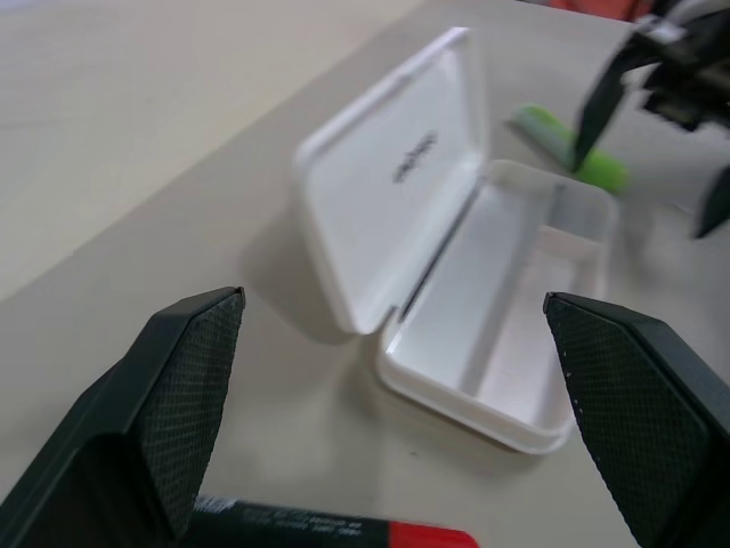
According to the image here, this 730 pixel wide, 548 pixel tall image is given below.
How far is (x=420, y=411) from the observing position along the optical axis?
0.618ft

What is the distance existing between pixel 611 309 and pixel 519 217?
0.638ft

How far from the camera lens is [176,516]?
2.58 inches

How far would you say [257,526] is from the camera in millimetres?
147

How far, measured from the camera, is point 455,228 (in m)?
0.26

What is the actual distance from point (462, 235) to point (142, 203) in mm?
194

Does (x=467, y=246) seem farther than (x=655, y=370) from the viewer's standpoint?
Yes

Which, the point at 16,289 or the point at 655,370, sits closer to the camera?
the point at 655,370

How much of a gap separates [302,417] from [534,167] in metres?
0.21

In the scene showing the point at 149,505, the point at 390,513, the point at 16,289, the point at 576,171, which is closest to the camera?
the point at 149,505

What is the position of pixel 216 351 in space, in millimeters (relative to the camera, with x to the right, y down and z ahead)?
(-28, 14, 84)

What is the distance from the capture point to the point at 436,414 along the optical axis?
188 millimetres

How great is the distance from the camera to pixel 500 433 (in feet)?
0.57

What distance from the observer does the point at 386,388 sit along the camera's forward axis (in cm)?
19.3

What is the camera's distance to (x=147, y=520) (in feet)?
0.21

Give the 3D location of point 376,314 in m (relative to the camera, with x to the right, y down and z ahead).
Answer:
(0.006, 0.018, 0.212)

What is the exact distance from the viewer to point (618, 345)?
0.07 m

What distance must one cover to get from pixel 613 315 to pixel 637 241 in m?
0.21

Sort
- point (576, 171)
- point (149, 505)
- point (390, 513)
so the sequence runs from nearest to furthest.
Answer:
point (149, 505) < point (390, 513) < point (576, 171)

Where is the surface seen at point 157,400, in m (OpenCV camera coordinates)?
(-0.028, 0.017, 0.061)

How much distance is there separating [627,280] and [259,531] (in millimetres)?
215

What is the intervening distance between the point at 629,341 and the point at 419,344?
0.459 ft

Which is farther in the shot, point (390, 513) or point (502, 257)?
point (502, 257)
